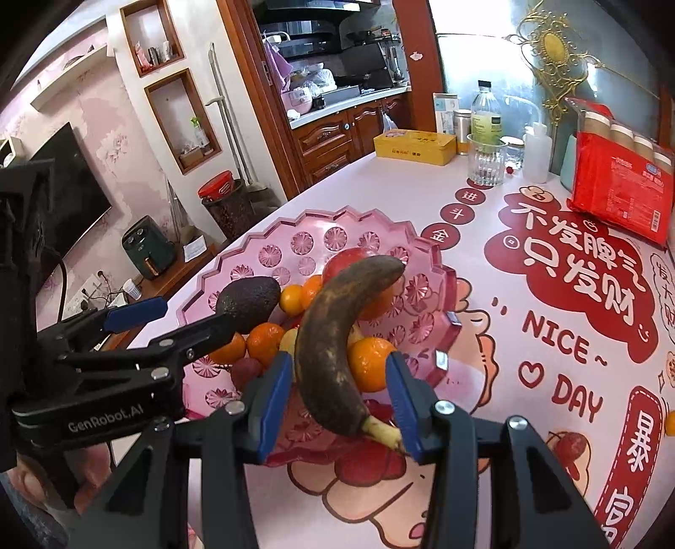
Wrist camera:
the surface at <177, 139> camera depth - 109.8 centimeters
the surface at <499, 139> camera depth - 41.5 centimeters
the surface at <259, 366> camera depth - 21.5 centimeters
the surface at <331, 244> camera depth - 30.8 centimeters
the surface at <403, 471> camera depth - 16.7 centimeters
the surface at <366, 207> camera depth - 41.9 centimeters
